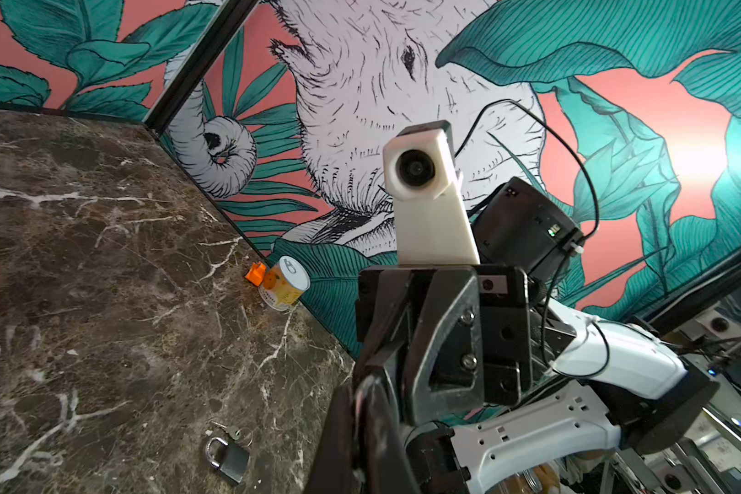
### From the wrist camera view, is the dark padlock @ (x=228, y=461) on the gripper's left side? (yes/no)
Yes.

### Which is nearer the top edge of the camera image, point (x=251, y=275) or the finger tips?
Point (x=251, y=275).

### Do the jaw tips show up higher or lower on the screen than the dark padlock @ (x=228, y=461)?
Higher.

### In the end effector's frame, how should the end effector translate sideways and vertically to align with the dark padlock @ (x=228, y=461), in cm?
left: 13.8; down: 27.5

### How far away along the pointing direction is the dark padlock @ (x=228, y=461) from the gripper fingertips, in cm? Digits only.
13.2

